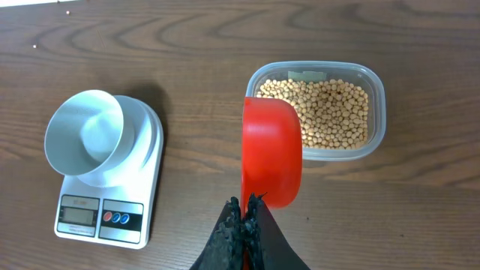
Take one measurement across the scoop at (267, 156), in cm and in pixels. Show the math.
True span ≈ 2.7 cm
Edge pixels: (242, 156), (301, 158)
Apparent span = √((301 - 242)² + (158 - 156)²) = 59 px
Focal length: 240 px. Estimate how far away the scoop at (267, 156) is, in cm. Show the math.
Depth = focal length × true span / apparent span = 240 × 2.7 / 59 = 11.0 cm
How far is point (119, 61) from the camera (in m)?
0.452
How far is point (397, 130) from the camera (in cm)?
32.9
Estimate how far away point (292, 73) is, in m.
0.315
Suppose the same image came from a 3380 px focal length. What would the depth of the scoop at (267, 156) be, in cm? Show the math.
Depth = focal length × true span / apparent span = 3380 × 2.7 / 59 = 154.7 cm
